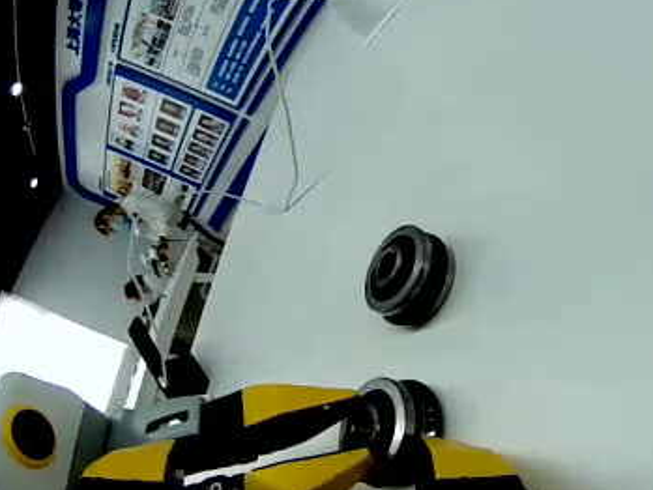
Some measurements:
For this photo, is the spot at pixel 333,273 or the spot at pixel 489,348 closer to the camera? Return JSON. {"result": "spot at pixel 489,348"}
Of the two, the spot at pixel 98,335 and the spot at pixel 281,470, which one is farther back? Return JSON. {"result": "spot at pixel 98,335"}
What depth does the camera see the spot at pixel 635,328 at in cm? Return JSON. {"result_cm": 8.0}
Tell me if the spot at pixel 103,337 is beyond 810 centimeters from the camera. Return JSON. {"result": false}
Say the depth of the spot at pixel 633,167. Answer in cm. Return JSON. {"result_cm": 9.6}
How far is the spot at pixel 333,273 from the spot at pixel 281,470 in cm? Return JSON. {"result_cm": 16.3}
